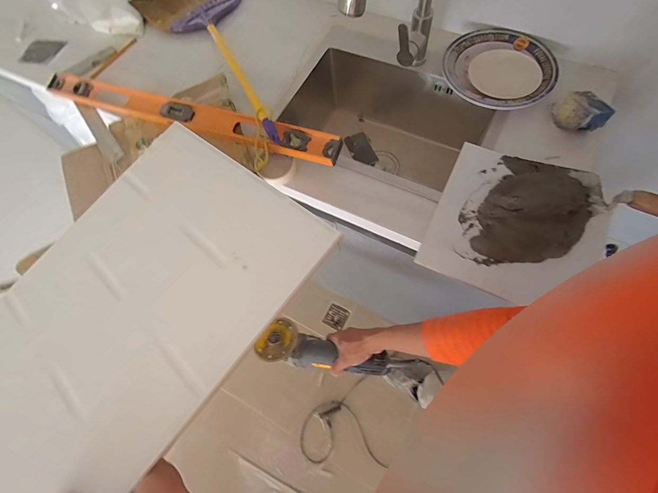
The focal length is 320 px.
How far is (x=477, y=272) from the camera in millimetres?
612

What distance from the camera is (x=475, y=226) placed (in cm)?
61.9

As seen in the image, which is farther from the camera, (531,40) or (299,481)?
(299,481)

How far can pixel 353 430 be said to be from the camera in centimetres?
135.4

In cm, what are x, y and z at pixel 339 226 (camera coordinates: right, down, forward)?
(2.6, -4.7, 75.8)

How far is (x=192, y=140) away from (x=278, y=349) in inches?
18.11

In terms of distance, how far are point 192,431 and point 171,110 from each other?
1.249 meters

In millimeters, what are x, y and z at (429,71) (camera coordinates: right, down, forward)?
(254, -442, 815)

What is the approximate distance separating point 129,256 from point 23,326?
0.144 m

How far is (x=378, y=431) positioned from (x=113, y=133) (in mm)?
1412

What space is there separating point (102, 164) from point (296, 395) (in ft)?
3.794

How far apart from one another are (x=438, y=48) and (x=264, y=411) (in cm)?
148.7

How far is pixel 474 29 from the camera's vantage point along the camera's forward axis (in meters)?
0.808

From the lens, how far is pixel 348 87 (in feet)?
3.145

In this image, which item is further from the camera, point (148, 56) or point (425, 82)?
point (148, 56)

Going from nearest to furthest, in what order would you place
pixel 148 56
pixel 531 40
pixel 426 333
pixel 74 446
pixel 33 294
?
1. pixel 74 446
2. pixel 33 294
3. pixel 426 333
4. pixel 531 40
5. pixel 148 56

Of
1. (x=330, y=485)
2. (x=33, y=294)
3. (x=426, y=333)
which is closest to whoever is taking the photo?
(x=33, y=294)

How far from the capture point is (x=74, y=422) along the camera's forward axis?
1.017ft

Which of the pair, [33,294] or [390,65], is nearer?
[33,294]

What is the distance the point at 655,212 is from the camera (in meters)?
0.523

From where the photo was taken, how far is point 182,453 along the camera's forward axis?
128.9cm

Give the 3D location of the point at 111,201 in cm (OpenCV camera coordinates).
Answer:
(-27.7, -5.7, 41.0)

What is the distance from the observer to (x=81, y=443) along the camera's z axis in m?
0.300
